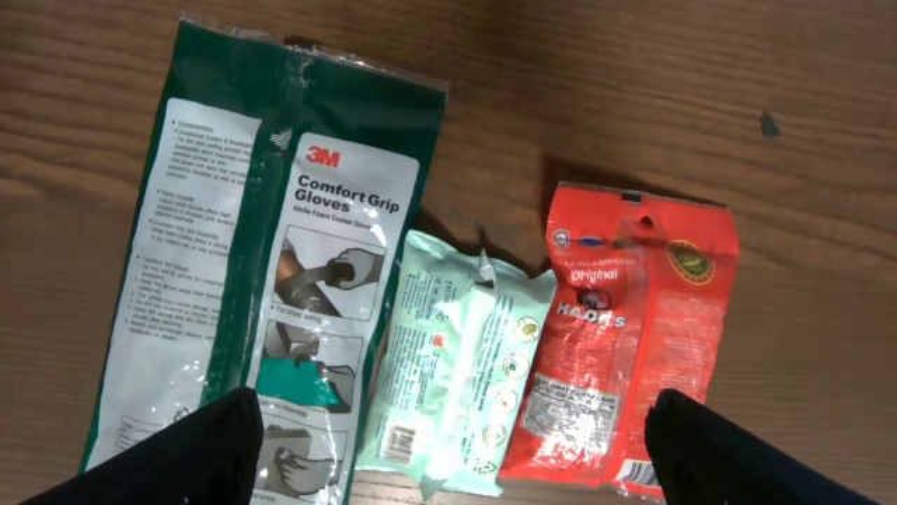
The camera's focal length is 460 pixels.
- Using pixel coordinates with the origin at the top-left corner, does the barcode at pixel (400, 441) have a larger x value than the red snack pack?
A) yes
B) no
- B) no
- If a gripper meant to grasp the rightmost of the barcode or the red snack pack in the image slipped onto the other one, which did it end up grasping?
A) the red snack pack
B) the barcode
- B) the barcode
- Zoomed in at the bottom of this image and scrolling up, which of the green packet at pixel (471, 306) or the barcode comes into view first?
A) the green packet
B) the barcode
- B) the barcode
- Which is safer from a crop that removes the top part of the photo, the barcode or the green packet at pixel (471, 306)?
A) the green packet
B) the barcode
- B) the barcode
